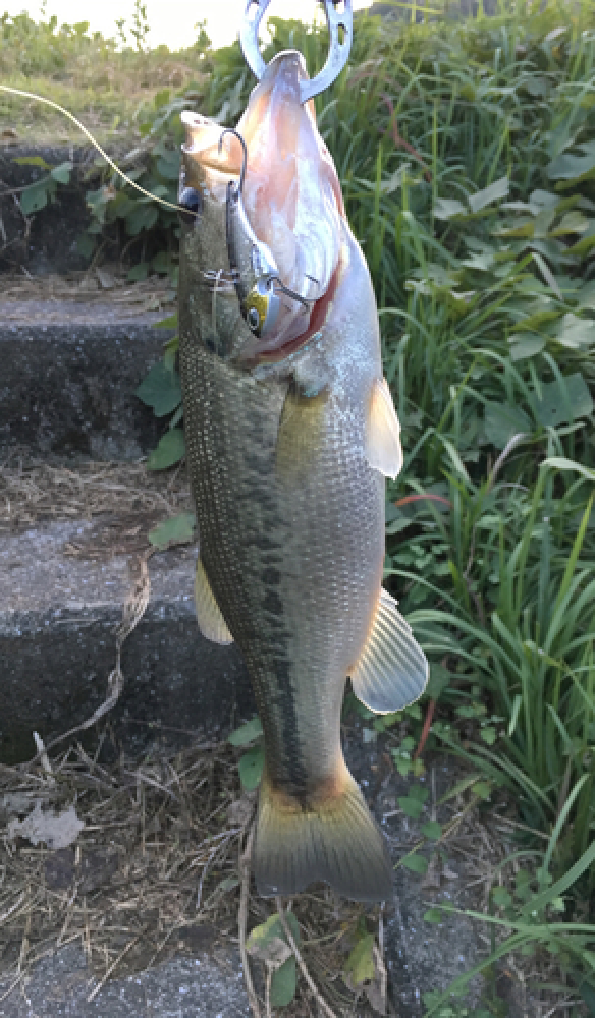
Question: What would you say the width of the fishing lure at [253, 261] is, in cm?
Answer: 2.0 cm wide.

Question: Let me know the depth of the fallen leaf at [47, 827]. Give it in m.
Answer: Roughly 0.671 m from the viewpoint.

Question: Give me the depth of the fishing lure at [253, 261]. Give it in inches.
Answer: Somewhere near 16.6 in.

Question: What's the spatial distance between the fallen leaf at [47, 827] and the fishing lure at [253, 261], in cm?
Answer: Straight line: 45.4 cm.

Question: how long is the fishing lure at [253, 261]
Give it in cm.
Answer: Maybe 9.3 cm.

